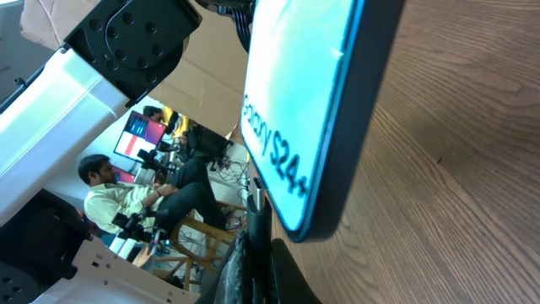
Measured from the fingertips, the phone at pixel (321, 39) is 0.072 metres away.
